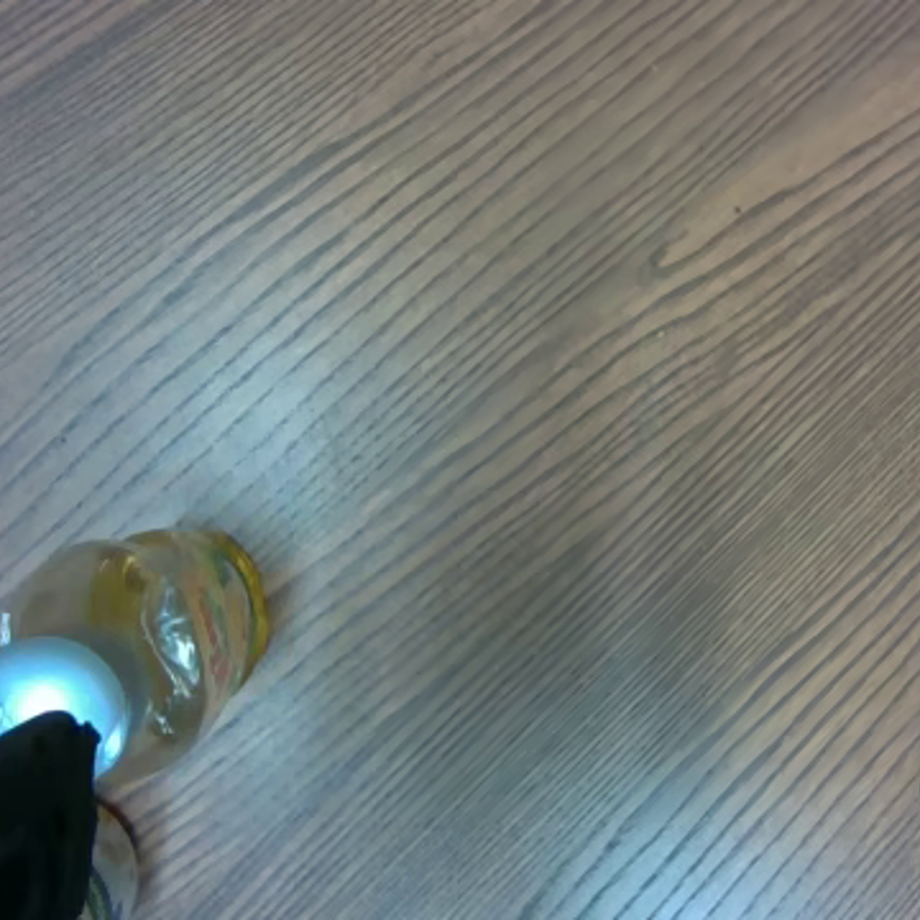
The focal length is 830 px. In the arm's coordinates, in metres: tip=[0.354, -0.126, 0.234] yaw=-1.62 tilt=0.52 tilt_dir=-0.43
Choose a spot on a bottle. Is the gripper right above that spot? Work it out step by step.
Bottle: pixel (134, 622)
Where the gripper would land: (408, 574)
Gap right in the image ≈ -0.070 m
Gap up in the image ≈ 0.002 m
Image right, in the arm's axes = (cos(yaw), sin(yaw)) = (cos(-1.62), sin(-1.62)) = (-0.049, -0.999)
Image up, in the arm's axes = (-sin(yaw), cos(yaw)) = (0.999, -0.049)
Move = gap right × image right + gap up × image up = -0.070 × (-0.049, -0.999) + 0.002 × (0.999, -0.049) = (0.005, 0.070) m
New position = tip + move = (0.354, -0.126) + (0.005, 0.070) = (0.359, -0.056) m
Distance to move = √(0.005² + 0.070²) = 0.070 m
Lined up (within 0.02 m)? 0.070 ≥ 0.02, so no
